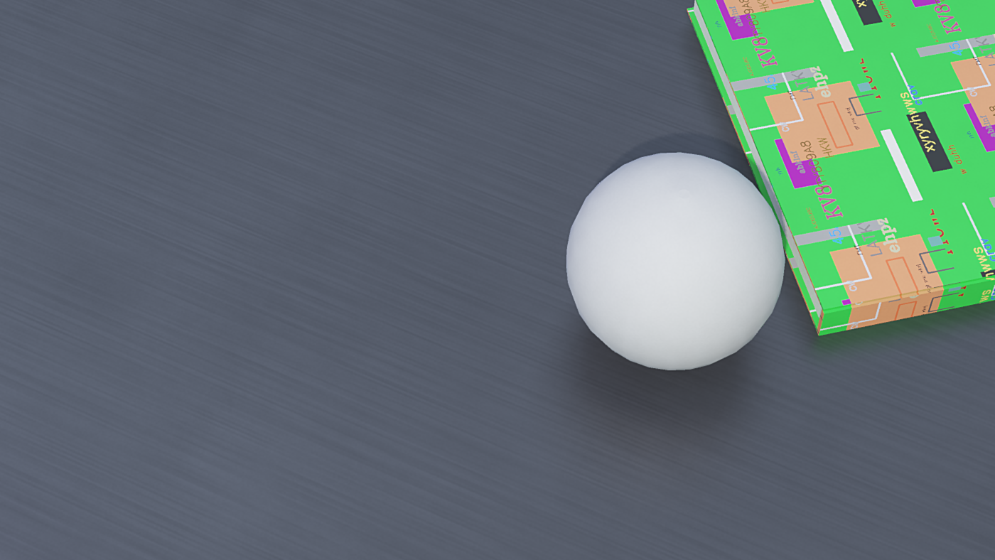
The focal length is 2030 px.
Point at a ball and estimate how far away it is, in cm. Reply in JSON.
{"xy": [675, 261], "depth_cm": 58.8}
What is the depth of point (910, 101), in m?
0.686
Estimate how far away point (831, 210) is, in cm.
65.9
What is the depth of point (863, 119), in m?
0.682
